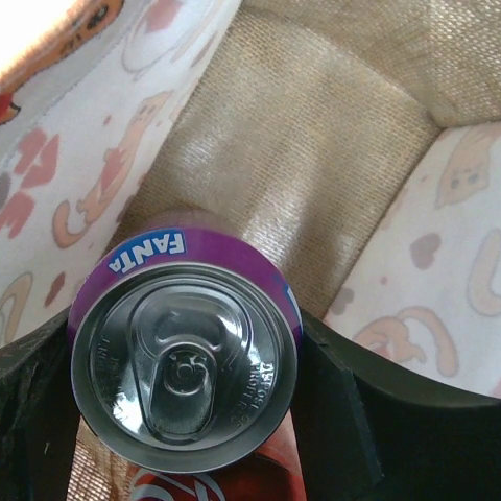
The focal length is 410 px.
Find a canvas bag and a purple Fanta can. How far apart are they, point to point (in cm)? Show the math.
Canvas bag: pixel (320, 103), depth ≈ 20.2 cm
Purple Fanta can: pixel (186, 318), depth ≈ 10.0 cm
Difference across the image ≈ 11.0 cm
Depth difference = 20.2 - 10.0 = 10.2 cm
Straight-line distance = √(difference across the image² + depth difference²) = √(11.0² + 10.2²) = 15.0 cm
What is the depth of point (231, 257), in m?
0.102
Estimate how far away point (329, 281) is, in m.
0.218
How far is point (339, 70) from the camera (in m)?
0.200
